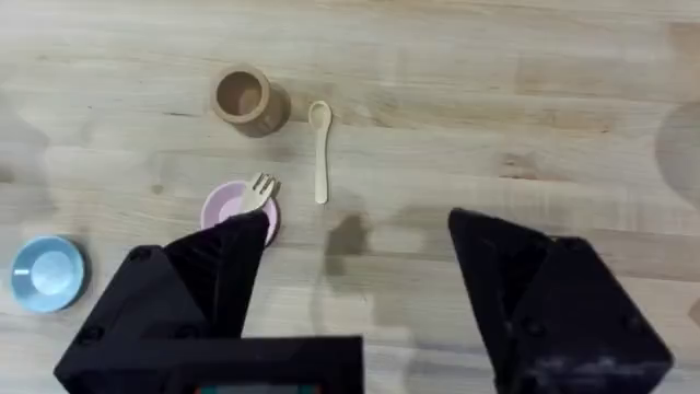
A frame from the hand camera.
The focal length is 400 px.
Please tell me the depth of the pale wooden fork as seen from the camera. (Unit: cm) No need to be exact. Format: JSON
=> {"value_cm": 41}
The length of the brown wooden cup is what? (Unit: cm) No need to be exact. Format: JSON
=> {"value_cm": 8}
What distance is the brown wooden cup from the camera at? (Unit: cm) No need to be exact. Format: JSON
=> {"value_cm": 43}
